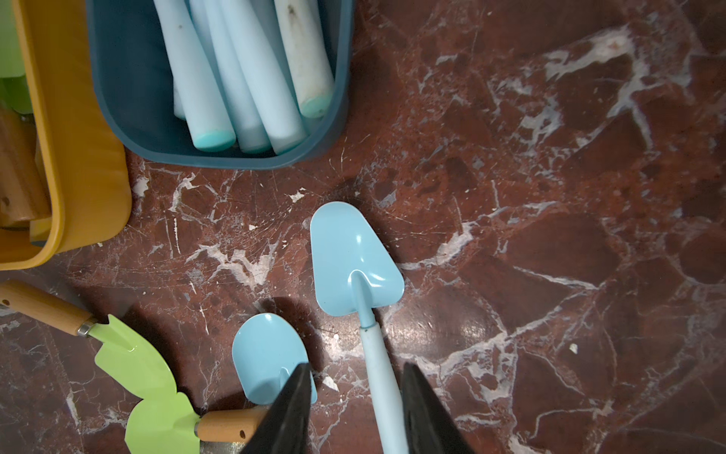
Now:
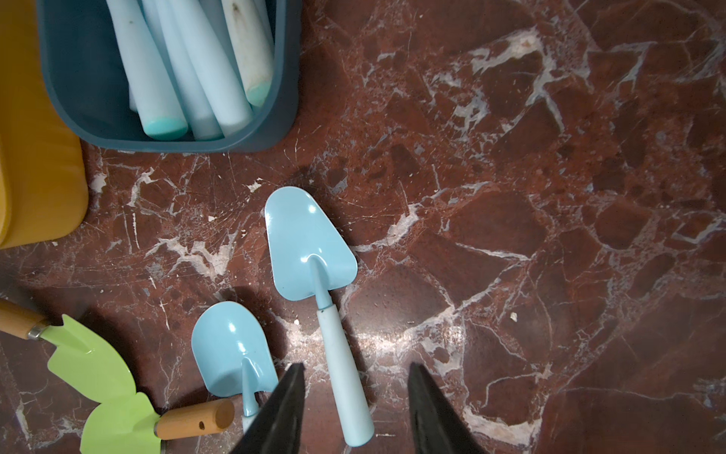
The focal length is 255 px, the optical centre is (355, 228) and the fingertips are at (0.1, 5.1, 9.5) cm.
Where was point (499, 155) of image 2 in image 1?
[571, 173]
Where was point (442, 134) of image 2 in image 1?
[506, 147]
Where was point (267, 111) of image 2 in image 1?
[326, 127]
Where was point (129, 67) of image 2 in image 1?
[177, 76]
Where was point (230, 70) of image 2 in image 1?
[282, 78]
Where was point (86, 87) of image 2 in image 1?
[132, 94]
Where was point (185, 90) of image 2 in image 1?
[234, 99]
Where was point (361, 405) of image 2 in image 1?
[402, 424]
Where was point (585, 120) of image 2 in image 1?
[679, 136]
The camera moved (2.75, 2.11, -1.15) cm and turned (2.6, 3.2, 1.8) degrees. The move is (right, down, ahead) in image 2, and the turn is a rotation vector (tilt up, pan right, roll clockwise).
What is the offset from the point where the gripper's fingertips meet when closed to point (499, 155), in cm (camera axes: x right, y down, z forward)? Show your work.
Same point in image 1: (571, 173)
Lens distortion: small
Corrected for the turn = (571, 173) rotated by (-2.6, -3.2, -1.8) degrees = (544, 181)
Parallax in x = 544 - 499 = 45 px
Pixels from centre = 544 - 355 = 189 px
Depth = (focal length * move right - pixels from centre * move ahead) / parallax = (255 * 2.75 - 189 * (-1.15)) / 45 = (701.25 - (-217.35)) / 45 = 918.6 / 45 = 20.4 cm
Right of the camera ~ 11.6 cm
Down from the camera ~ -5.4 cm
Offset = (right, down, depth) - fingertips = (11.6, -5.4, 20.4) - (0.1, 5.1, 9.5) = (11.5, -10.5, 10.9) cm
Between the fingers? no
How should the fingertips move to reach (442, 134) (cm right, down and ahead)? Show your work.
Same point in image 1: (506, 147)
Lens distortion: small
Corrected for the turn = (506, 147) rotated by (-2.6, -3.2, -1.8) degrees = (483, 158)
Parallax in x = 483 - 442 = 41 px
Pixels from centre = 483 - 355 = 128 px
Depth = (focal length * move right - pixels from centre * move ahead) / parallax = (255 * 2.75 - 128 * (-1.15)) / 41 = (701.25 - (-147.2)) / 41 = 848.45 / 41 = 20.7 cm
Right of the camera ~ 7.1 cm
Down from the camera ~ -7.1 cm
Offset = (right, down, depth) - fingertips = (7.1, -7.1, 20.7) - (0.1, 5.1, 9.5) = (7.0, -12.2, 11.2) cm
Between the fingers? no
